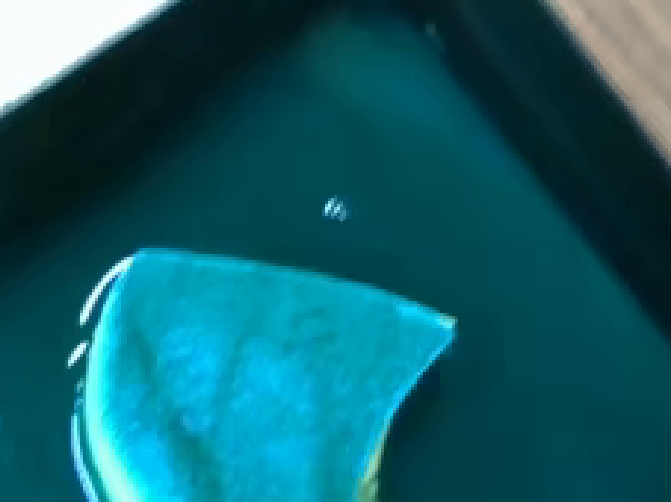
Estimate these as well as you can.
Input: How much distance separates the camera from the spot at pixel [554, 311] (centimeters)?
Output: Estimated at 23.8 cm.
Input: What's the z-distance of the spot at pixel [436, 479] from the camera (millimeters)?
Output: I'd estimate 225 mm.
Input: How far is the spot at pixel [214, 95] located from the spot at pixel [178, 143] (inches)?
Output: The distance is about 0.5 in.
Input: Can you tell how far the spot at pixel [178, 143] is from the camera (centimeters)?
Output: I'd estimate 22.7 cm.
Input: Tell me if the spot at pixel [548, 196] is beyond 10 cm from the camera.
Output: yep
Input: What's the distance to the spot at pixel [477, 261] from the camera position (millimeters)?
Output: It's roughly 237 mm from the lens.
